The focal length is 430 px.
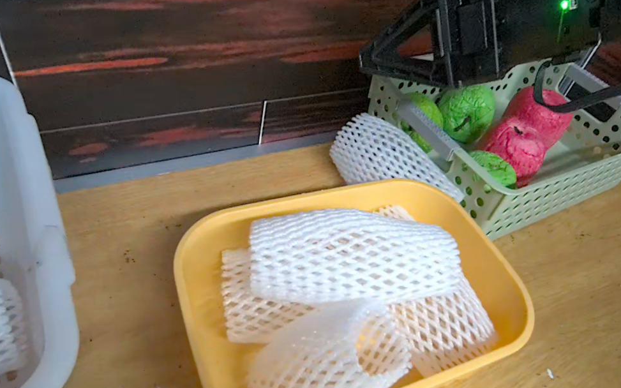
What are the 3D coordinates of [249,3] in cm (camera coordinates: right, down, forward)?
(-5.3, -15.2, 38.2)

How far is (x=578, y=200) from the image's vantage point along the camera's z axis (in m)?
0.500

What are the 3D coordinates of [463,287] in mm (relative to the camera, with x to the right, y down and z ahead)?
(114, 67, 324)

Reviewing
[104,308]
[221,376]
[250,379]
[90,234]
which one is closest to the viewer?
[250,379]

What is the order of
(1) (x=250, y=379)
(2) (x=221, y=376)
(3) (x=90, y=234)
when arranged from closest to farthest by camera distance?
(1) (x=250, y=379) < (2) (x=221, y=376) < (3) (x=90, y=234)

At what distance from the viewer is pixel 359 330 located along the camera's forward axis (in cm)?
25.3

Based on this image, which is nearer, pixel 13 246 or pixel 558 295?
pixel 13 246

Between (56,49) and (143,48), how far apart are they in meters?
0.065

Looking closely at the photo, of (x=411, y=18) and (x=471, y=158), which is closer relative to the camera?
(x=411, y=18)

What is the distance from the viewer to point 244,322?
0.292 metres

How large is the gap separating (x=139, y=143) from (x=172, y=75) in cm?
7.5

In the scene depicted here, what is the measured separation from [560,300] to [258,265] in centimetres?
31.0

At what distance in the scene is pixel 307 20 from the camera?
424 mm

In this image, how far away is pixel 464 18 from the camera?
272 millimetres

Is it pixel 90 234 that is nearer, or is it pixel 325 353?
pixel 325 353

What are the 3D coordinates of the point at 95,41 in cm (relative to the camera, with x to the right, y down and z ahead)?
(-16.9, -11.0, 33.9)

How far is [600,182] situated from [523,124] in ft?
0.394

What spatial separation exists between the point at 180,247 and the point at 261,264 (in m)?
0.063

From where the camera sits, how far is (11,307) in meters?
0.249

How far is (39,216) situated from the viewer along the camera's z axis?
234mm

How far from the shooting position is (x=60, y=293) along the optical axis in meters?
0.206

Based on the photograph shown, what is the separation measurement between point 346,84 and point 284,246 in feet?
0.936

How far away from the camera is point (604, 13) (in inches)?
9.80
